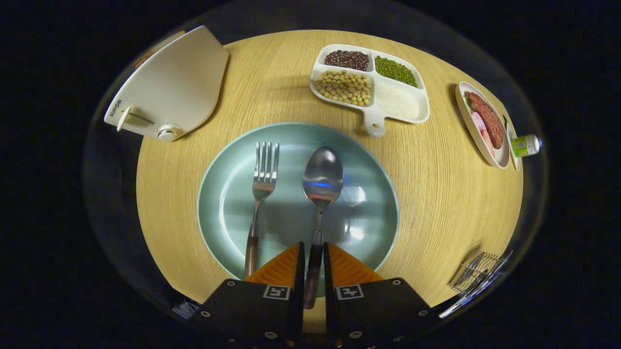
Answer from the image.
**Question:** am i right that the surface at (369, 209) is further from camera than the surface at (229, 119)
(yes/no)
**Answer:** no

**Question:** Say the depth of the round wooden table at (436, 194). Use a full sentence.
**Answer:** The round wooden table at (436, 194) lies at roughly 163mm from the camera.

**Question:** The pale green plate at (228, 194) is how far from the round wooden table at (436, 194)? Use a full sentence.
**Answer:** distance from the round wooden table at (436, 194) to the pale green plate at (228, 194) is roughly 256mm

